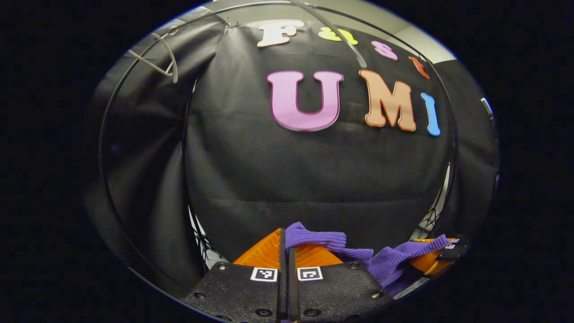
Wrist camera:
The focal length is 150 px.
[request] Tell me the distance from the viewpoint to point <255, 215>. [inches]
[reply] 18.0 in
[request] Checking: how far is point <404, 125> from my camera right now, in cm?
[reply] 42.1 cm
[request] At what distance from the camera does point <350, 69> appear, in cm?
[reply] 41.3 cm
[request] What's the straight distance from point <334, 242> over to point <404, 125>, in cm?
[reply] 60.3 cm
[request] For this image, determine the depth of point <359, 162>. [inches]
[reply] 18.1 in
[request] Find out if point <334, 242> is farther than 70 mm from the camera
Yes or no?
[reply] yes
